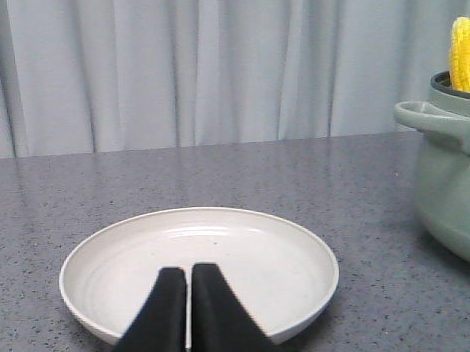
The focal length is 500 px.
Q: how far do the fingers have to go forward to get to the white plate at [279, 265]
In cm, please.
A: 23.0
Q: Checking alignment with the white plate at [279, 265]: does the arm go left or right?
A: right
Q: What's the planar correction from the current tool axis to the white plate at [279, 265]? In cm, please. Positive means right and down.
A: 7.8, 13.6
